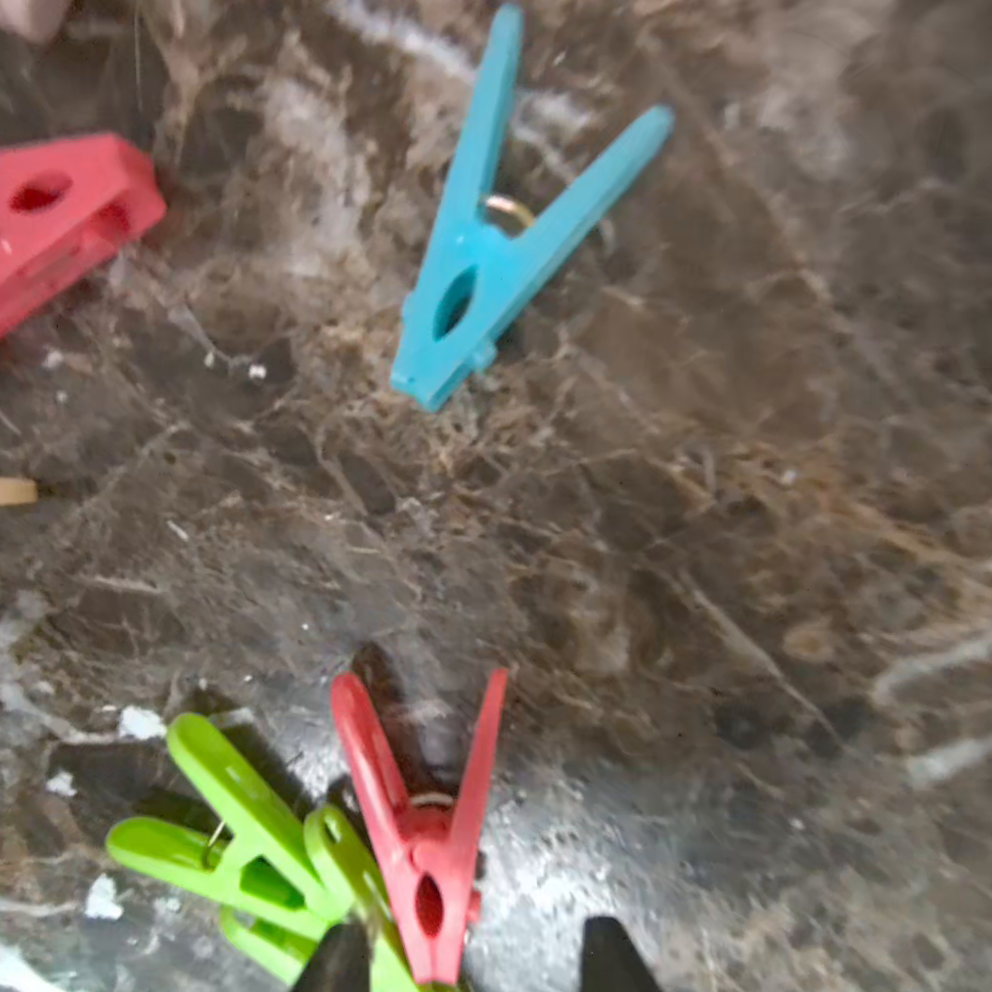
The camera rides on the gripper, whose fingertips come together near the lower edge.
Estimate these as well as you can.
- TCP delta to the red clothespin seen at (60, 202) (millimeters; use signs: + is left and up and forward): [69, 92, 60]
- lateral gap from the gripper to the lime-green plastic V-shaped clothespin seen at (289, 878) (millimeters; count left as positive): 36
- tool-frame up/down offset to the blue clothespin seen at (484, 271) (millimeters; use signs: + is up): 83
